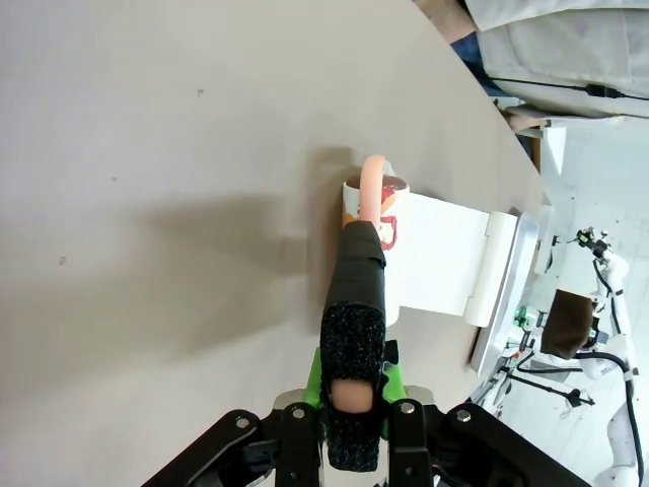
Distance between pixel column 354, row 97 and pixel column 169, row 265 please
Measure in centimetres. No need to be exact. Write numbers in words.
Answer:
sixteen centimetres
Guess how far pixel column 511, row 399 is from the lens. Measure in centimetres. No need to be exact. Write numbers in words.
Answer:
three hundred forty-five centimetres
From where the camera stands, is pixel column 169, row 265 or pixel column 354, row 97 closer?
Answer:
pixel column 169, row 265
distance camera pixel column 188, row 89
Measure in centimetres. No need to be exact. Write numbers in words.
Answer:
fifteen centimetres
